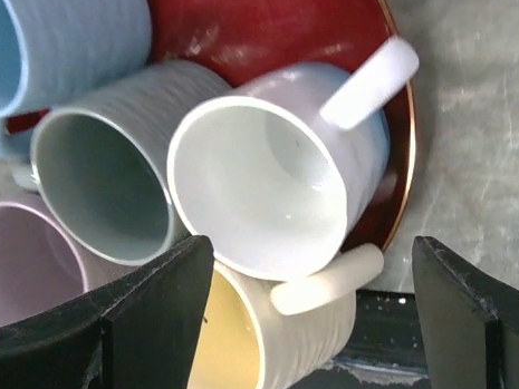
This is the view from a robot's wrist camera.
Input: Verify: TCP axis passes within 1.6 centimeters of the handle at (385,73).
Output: nope
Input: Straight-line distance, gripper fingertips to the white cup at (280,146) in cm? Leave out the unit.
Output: 12.3
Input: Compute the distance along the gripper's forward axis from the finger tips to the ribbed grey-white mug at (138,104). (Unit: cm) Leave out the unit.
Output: 10.2
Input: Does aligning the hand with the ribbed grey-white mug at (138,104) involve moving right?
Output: nope
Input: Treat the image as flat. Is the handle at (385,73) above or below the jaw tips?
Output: above
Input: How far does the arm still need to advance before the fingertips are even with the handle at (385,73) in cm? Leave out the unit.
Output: 6.6
